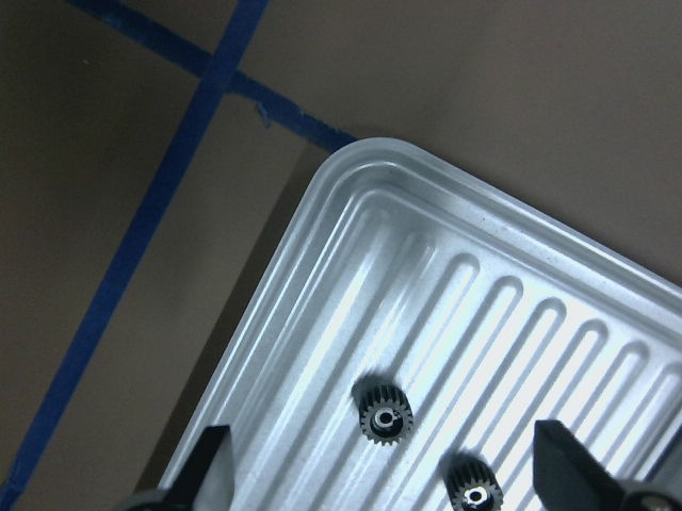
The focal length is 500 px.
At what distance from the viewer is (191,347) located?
20.5cm

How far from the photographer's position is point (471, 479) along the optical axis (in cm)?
20.3

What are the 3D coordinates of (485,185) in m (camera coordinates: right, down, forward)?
(0.052, -0.026, 0.182)

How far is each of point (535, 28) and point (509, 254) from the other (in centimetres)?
8.6

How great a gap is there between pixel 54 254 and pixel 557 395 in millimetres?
214

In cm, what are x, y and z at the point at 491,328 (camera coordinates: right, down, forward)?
(6.0, 3.0, 20.2)

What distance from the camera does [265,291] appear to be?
0.196 m

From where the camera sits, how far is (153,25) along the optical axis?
184 mm

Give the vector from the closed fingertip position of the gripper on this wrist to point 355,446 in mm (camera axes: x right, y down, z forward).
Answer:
(-7, 24, 51)

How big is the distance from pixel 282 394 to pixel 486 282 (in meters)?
0.095

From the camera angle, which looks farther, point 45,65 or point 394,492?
point 394,492

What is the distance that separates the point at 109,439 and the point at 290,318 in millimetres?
96

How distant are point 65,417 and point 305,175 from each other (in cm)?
14.6

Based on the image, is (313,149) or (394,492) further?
(394,492)

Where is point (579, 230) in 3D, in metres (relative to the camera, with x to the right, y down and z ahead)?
(0.094, -0.010, 0.197)

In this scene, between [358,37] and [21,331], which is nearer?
[358,37]

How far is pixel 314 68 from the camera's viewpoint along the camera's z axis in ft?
0.612

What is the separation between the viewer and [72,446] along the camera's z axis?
0.213m

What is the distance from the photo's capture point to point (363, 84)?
18.7 centimetres

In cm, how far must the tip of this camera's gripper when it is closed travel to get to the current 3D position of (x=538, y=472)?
4.8

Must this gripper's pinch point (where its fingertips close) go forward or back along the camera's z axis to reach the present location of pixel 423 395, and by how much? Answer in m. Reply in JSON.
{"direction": "forward", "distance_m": 0.047}

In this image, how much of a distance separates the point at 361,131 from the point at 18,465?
206 mm

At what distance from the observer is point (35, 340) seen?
20.6cm

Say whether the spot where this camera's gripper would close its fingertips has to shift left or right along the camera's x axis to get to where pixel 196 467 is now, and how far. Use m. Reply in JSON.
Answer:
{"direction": "left", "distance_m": 0.047}

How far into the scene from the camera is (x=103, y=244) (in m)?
0.198
